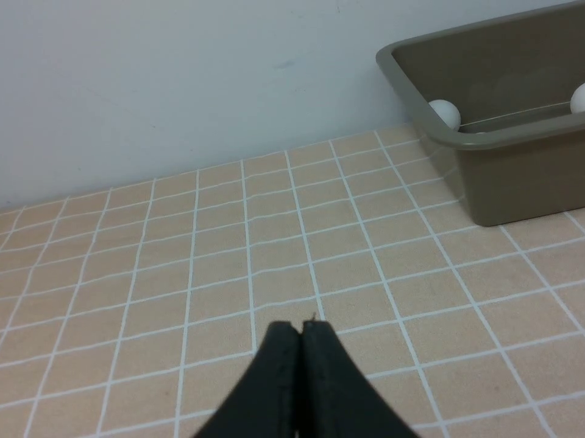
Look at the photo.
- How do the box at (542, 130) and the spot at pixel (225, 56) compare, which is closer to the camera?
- The box at (542, 130).
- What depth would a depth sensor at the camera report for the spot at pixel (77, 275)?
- Around 46.1 centimetres.
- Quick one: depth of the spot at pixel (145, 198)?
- Around 55.6 centimetres.
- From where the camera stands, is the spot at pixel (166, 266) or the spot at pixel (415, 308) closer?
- The spot at pixel (415, 308).
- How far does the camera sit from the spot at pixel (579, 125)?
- Around 33.6 centimetres.
